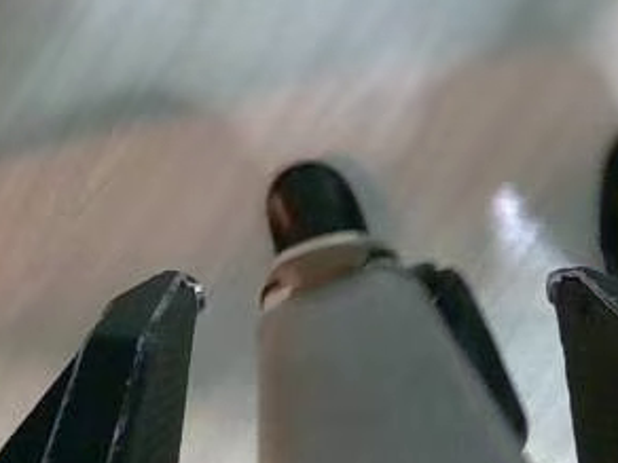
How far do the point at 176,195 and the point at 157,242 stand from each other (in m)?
0.04

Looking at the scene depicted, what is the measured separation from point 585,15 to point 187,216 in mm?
322

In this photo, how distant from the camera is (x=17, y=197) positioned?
617 mm

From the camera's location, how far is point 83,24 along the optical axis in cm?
60.3

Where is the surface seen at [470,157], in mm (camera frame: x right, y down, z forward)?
(118, -55, 628)

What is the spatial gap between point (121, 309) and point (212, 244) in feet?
1.73

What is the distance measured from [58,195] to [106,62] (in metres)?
0.10

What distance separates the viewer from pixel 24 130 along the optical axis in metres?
0.61

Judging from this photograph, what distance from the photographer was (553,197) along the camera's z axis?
2.079 feet

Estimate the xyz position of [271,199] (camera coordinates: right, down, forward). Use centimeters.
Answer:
(-2.7, -2.3, 62.2)

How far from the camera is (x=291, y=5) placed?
0.61m

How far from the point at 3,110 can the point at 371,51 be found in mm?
264

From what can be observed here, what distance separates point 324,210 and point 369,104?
0.285ft

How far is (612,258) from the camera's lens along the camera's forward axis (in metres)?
0.63

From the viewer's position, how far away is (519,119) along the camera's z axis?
62.6 cm

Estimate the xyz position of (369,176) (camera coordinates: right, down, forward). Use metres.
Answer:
(0.044, -0.040, 0.625)

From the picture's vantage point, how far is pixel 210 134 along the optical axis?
24.22 inches

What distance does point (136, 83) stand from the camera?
609 mm
